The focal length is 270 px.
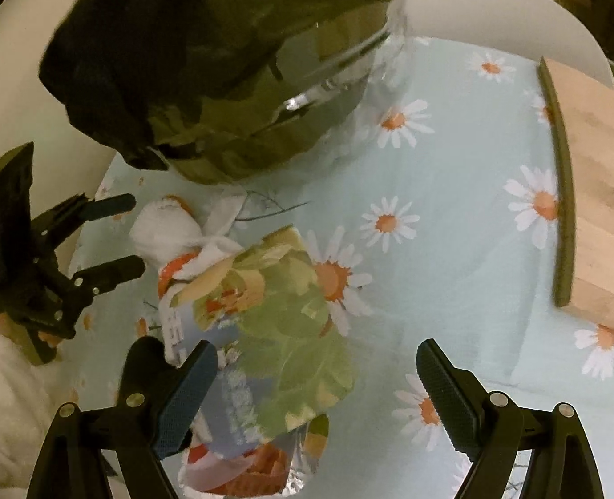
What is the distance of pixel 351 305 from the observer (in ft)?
0.52

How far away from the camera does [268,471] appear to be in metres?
0.10

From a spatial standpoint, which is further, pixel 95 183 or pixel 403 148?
pixel 95 183

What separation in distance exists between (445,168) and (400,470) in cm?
19.5

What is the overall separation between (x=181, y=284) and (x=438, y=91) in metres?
0.25

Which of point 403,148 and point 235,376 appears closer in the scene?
point 235,376

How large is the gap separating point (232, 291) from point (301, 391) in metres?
0.06

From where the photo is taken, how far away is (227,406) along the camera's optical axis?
0.10 meters

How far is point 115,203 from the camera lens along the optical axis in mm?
214

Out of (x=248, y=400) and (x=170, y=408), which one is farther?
(x=248, y=400)

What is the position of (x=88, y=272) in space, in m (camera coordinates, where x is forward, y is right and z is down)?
(0.135, -0.141, 0.012)

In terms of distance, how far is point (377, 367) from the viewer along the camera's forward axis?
14.2cm

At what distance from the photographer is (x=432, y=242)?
0.501 ft

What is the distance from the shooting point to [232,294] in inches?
5.42

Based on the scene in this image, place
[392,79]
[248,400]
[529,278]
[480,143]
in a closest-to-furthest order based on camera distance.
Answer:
[248,400]
[529,278]
[480,143]
[392,79]

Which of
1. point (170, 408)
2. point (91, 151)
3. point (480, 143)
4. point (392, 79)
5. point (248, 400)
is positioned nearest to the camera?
point (170, 408)

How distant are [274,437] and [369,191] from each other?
15.5cm

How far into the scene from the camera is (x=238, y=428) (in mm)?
93

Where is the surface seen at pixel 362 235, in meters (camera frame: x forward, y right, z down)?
(0.170, 0.035, -0.009)

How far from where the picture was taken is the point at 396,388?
134 mm

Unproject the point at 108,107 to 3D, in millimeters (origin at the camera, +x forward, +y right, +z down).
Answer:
(88, -90, -66)

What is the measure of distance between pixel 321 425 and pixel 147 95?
189 millimetres

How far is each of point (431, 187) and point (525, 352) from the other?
11.9 cm
